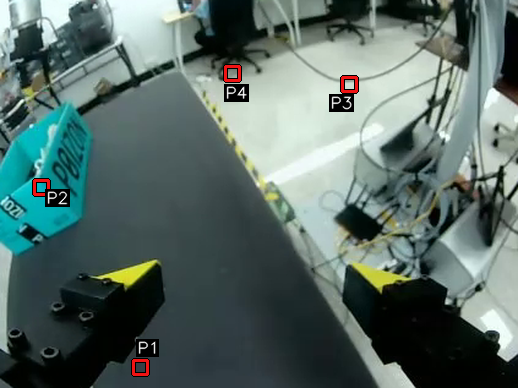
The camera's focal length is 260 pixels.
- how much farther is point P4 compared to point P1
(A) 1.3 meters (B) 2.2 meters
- (B)
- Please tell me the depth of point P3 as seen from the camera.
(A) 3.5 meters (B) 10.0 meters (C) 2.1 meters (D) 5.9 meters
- (C)
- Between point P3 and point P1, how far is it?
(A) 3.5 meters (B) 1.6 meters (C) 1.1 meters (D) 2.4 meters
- (D)
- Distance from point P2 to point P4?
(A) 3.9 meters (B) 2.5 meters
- (B)
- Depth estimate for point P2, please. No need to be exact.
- 0.4 meters.
